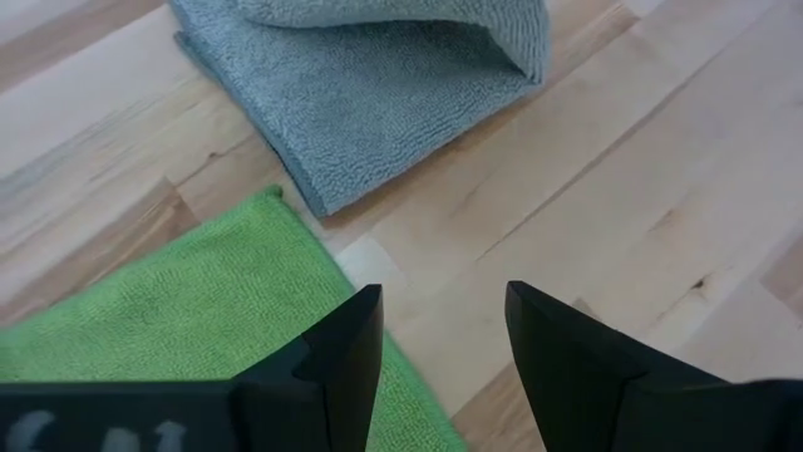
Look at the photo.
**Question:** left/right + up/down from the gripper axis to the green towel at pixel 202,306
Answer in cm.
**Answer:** left: 10.0cm, then down: 3.7cm

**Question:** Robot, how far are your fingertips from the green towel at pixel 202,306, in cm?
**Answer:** roughly 12.2cm

